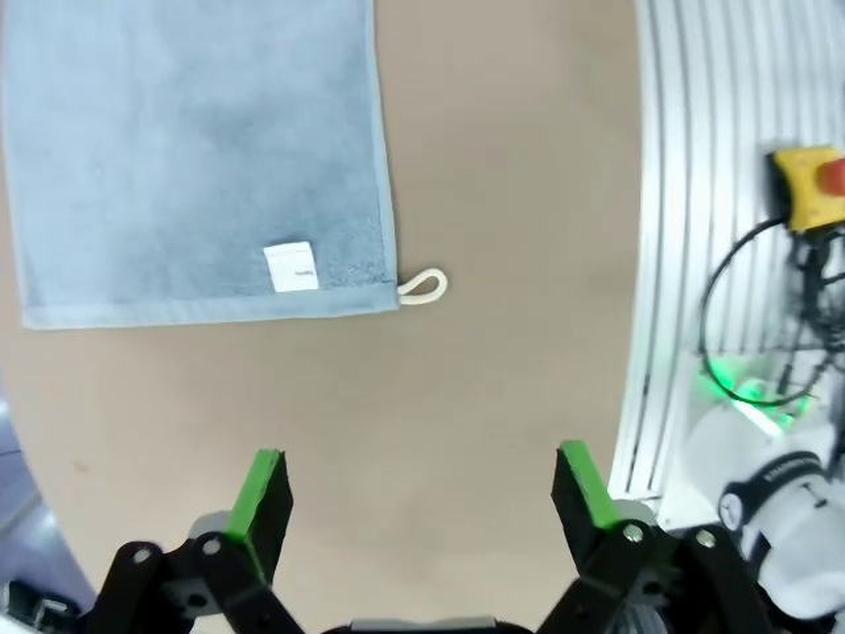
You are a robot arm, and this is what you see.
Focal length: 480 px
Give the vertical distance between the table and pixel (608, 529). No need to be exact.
Its height is 219 millimeters.

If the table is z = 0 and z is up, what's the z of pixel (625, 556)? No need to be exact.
Its height is 229 millimeters.

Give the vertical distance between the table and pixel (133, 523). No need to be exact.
Its height is 0 millimeters.

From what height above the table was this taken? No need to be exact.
The camera is at 297 millimeters.

